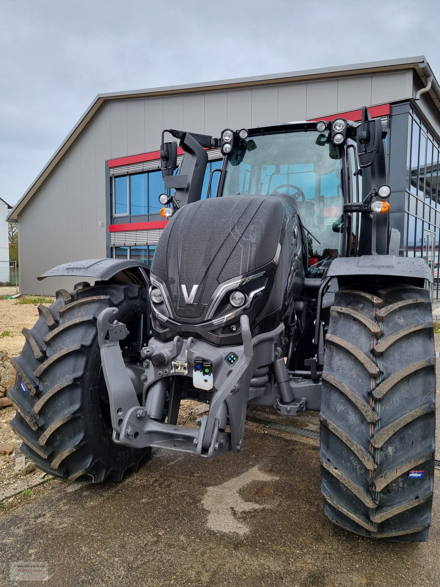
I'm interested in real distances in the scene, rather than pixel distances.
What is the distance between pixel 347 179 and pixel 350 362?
1883mm

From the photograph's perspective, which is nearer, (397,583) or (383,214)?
(397,583)

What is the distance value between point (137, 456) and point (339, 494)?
5.12ft

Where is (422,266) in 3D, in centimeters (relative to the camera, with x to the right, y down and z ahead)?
(113, -15, 253)

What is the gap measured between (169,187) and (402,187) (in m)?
10.6

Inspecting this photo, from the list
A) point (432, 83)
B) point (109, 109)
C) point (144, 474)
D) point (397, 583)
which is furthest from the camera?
point (109, 109)

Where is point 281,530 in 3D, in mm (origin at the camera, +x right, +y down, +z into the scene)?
(337, 1299, 2488)

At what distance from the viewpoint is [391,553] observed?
227 cm

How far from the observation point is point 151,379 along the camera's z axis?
243cm

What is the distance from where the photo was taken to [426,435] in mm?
2070

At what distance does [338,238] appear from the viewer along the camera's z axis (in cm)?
361

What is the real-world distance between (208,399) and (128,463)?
0.87 m

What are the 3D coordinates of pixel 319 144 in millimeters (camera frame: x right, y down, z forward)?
(794, -1188, 3626)

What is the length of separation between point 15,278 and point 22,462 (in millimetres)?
31493

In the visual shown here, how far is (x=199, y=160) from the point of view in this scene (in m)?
3.95

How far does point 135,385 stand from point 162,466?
100 cm

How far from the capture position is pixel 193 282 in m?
2.48

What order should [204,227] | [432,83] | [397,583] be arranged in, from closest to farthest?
[397,583], [204,227], [432,83]

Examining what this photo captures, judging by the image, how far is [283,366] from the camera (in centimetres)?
269

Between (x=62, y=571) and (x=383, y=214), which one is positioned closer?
(x=62, y=571)

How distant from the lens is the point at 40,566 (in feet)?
7.19

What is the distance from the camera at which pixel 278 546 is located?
2.34 metres

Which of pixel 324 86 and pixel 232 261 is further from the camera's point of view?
pixel 324 86
